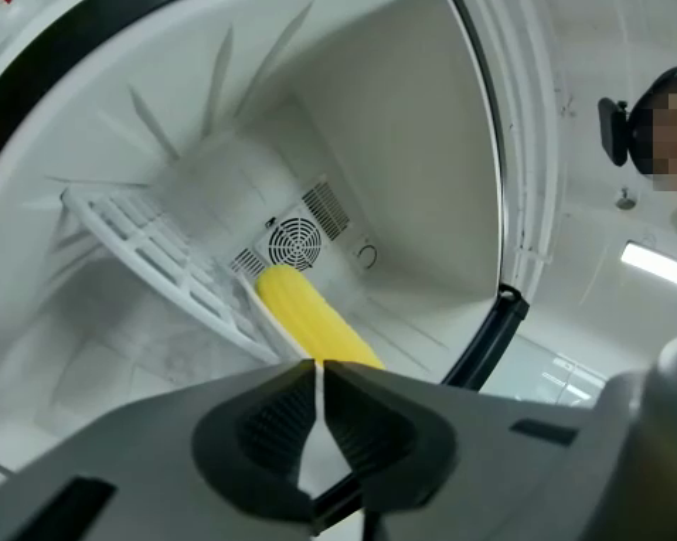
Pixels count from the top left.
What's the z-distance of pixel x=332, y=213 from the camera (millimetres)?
316 mm
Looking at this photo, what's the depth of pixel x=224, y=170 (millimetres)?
214 mm
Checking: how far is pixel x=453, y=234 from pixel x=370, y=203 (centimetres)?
13.6 cm
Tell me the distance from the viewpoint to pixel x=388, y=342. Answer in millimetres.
324 mm
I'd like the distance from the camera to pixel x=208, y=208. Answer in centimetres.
22.0 cm
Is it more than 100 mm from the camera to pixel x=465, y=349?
Yes
